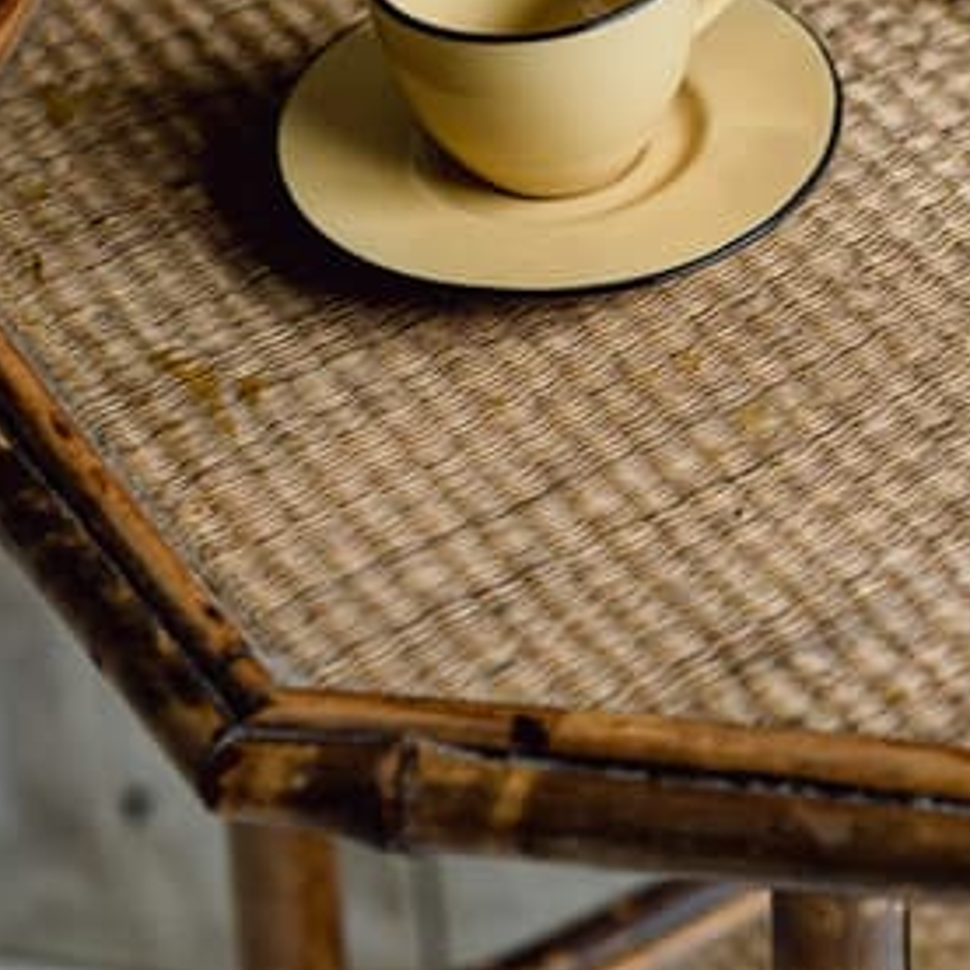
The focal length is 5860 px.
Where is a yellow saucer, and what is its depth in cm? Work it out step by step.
Position in the image: (565, 239)
Endpoints: (292, 197), (831, 141)
Size in the image = sqrt((831 - 292)^2 + (197 - 141)^2) = 542 px
Actual size: about 14.3 cm
Distance = focal length * actual size / size in the image = 5860 * 14.3 / 542 = 154.6 cm
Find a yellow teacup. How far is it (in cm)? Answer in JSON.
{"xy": [551, 12], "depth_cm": 156.1}
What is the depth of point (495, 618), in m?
1.44
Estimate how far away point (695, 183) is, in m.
1.55
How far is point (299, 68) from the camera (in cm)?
160.6
